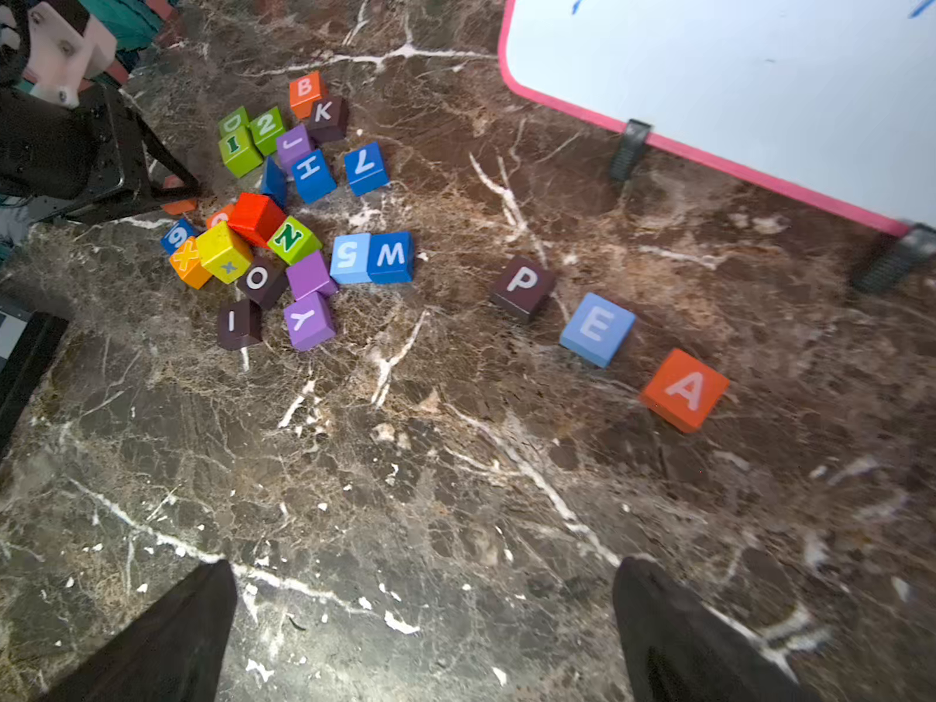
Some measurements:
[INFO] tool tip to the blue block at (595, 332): 7.0 in
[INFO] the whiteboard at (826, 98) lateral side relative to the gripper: right
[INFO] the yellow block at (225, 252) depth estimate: 12.1 in
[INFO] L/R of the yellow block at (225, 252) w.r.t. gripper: left
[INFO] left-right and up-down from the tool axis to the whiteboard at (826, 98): 7.6 in to the right; 4.3 in up
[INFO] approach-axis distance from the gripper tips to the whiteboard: 6.3 in
